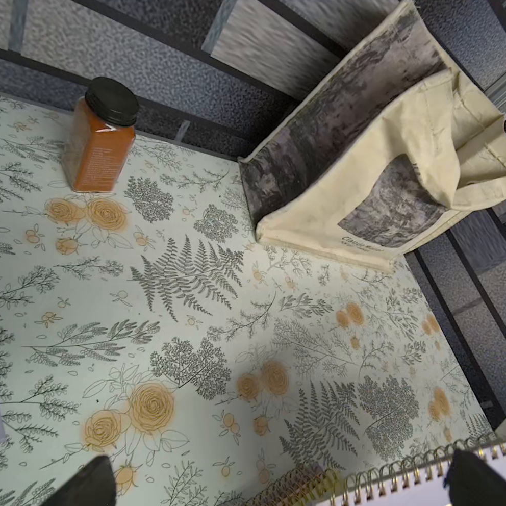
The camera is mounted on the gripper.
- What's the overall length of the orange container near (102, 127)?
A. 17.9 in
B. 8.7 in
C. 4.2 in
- C
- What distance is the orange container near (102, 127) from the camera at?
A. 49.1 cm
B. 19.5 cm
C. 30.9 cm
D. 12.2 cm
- C
